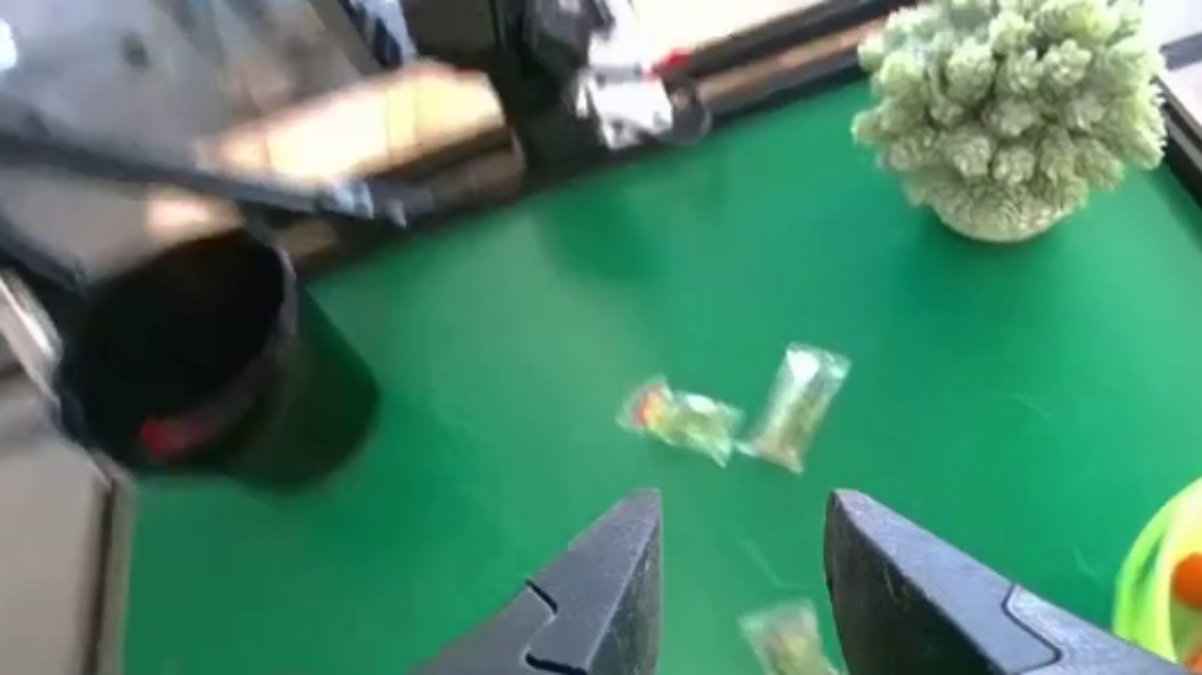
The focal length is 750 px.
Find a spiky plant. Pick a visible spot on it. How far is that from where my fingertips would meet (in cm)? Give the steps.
Where the fingertips would meet: at (761, 531), depth ≈ 10.9 cm
Spiky plant: at (1011, 122), depth ≈ 35.3 cm
Forward = object depth - fingertip depth = 35.3 - 10.9 = 24.4 cm
Right of the fingertips ≈ 14.3 cm
Down from the fingertips ≈ -15.4 cm
Distance = sqrt(forward^2 + right^2 + down^2) = sqrt(24.4^2 + 14.3^2 + (-15.4)^2) = 32.2 cm
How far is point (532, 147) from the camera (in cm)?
52.9
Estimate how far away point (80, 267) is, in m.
0.51
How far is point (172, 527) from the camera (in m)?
0.49
